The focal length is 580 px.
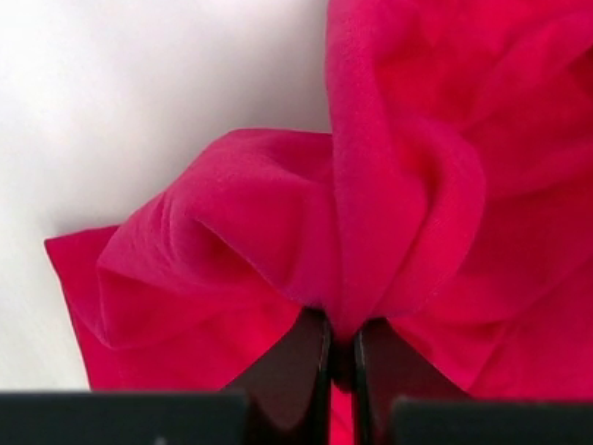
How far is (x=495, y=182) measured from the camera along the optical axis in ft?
0.792

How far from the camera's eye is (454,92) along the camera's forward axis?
0.248 metres

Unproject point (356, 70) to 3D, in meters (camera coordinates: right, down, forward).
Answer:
(0.018, -0.044, 0.167)

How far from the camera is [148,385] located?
26.2 cm

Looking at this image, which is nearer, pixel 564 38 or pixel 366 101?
pixel 366 101

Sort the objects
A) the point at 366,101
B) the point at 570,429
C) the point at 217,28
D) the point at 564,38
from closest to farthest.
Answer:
the point at 570,429 < the point at 366,101 < the point at 564,38 < the point at 217,28

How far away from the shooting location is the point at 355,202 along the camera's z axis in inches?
5.33

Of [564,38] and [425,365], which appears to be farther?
[564,38]

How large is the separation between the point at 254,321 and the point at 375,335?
0.153 metres

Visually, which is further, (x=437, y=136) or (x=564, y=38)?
(x=564, y=38)

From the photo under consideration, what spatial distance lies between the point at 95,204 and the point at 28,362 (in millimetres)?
78

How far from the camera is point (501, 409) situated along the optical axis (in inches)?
1.28

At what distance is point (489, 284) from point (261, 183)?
0.133 meters

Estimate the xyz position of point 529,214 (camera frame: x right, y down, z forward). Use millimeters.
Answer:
(102, -4, 244)

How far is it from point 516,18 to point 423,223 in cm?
15.3

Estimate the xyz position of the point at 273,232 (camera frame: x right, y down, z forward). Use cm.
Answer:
(-0.6, 0.2, 14.8)

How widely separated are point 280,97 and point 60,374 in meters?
0.160

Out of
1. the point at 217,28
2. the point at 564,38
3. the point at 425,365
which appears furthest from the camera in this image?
the point at 217,28

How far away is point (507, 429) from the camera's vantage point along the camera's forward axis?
0.103 feet

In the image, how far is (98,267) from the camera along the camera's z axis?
245 millimetres

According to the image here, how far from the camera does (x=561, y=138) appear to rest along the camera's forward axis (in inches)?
9.45

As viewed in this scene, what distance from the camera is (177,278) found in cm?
20.6

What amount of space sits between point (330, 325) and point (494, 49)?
0.180 m
